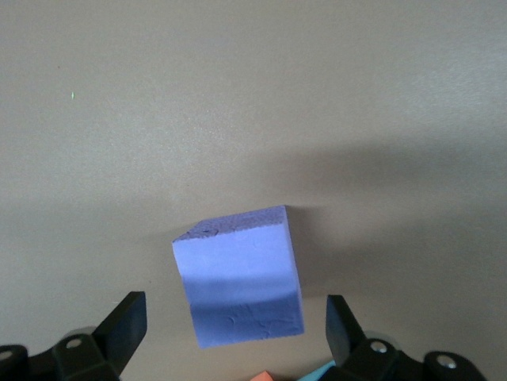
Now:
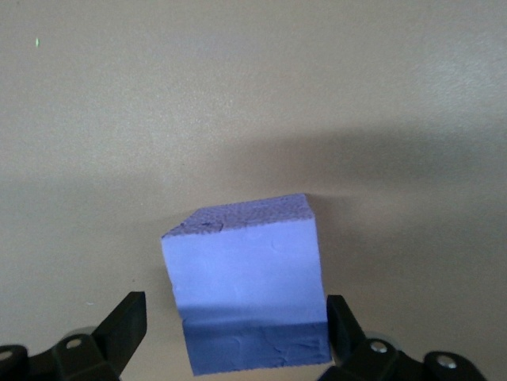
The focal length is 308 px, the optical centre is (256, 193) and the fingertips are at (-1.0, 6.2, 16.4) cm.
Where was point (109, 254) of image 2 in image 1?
[130, 260]
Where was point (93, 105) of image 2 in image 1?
[116, 141]
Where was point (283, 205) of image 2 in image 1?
[265, 215]
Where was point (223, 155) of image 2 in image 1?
[219, 177]
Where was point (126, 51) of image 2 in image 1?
[140, 98]
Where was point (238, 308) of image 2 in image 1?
[231, 293]
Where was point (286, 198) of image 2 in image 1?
[270, 210]
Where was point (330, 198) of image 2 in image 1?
[305, 208]
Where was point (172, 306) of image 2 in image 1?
[181, 299]
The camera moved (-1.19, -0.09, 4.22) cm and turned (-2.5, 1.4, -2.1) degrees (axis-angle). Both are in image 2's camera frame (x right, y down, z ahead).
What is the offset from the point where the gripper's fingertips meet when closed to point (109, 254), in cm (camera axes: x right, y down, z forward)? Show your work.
In image 1: (130, 260)
Lens distortion: small
With the camera's turn undone = (130, 260) rotated by (2.5, -1.4, 2.1) degrees = (120, 242)
Parallax in y = 242 − 254 = -12 px
Pixels from centre = 242 − 193 = 49 px
Depth = (focal length × move down − pixels from centre × move ahead) / parallax = (308 × (-0.09) − 49 × 4.22) / (-12) = (-27.72 − 206.78) / (-12) = -234.5 / (-12) = 19.5 cm
Right of the camera = (x − centre x) × depth / focal length = (109 − 256) × 19.5 / 308 = -9.3 cm
Down from the camera = (y − centre y) × depth / focal length = (254 − 193) × 19.5 / 308 = 3.9 cm
From the fingertips = (right, down, depth) − fingertips = (-9.3, 3.9, 19.5) − (-1.0, 6.2, 16.4) = (-8.3, -2.3, 3.1) cm
Between the fingers? no
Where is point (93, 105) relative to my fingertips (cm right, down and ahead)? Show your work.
In image 1: (116, 141)
Lens distortion: small
With the camera's turn undone = (116, 141) rotated by (2.5, -1.4, 2.1) degrees = (108, 121)
Parallax in y = 121 − 105 = 16 px
Pixels from centre = 121 − 193 = -72 px
Depth = (focal length × move down − pixels from centre × move ahead) / parallax = (308 × (-0.09) − (-72) × 4.22) / 16 = (-27.72 − (-303.84)) / 16 = 276.12 / 16 = 17.3 cm
Right of the camera = (x − centre x) × depth / focal length = (93 − 256) × 17.3 / 308 = -9.2 cm
Down from the camera = (y − centre y) × depth / focal length = (105 − 193) × 17.3 / 308 = -4.9 cm
From the fingertips = (right, down, depth) − fingertips = (-9.2, -4.9, 17.3) − (-1.0, 6.2, 16.4) = (-8.2, -11.1, 0.9) cm
Between the fingers? no
